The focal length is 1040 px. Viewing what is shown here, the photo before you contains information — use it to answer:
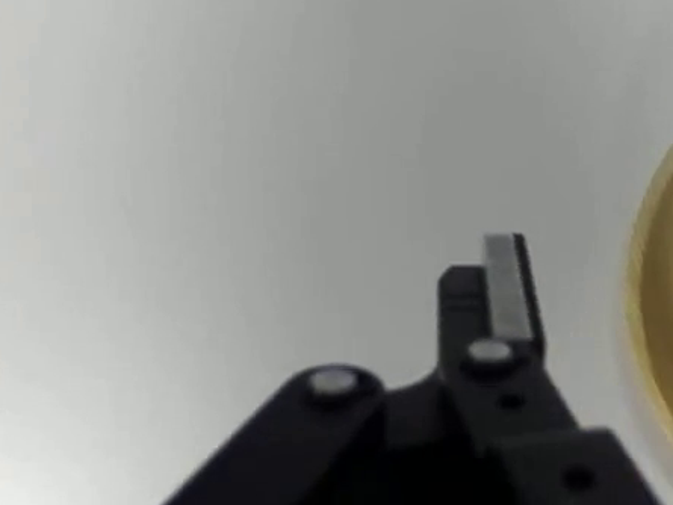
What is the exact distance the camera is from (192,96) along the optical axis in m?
0.490

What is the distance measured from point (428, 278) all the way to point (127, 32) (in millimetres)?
182

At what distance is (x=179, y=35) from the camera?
0.485 meters

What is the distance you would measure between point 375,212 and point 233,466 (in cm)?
38.3

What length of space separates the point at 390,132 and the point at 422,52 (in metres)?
0.040

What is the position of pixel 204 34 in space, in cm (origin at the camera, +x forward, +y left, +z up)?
(48.2, 6.0, 10.2)

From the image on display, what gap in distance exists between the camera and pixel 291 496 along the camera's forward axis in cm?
10.2

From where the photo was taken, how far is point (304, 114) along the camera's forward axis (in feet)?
1.583

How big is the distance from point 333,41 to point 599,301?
6.81 inches

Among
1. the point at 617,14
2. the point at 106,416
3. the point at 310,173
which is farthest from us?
the point at 106,416

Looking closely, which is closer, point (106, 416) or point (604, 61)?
point (604, 61)

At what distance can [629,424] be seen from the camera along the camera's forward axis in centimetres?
48.8

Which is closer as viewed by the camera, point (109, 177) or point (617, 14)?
point (617, 14)

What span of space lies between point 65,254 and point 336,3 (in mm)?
180

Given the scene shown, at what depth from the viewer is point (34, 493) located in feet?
1.804

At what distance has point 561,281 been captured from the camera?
478 millimetres

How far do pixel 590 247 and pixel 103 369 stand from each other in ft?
0.805

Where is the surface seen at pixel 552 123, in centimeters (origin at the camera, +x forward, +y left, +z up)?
(46.3, -9.9, 5.9)

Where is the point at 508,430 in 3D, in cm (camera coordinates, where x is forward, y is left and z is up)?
(11.1, -1.9, -1.9)

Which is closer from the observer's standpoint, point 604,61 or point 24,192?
point 604,61

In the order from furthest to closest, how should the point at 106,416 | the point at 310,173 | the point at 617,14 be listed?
1. the point at 106,416
2. the point at 310,173
3. the point at 617,14

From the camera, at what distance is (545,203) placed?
47.2 cm

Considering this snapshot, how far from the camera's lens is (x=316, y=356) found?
508 mm
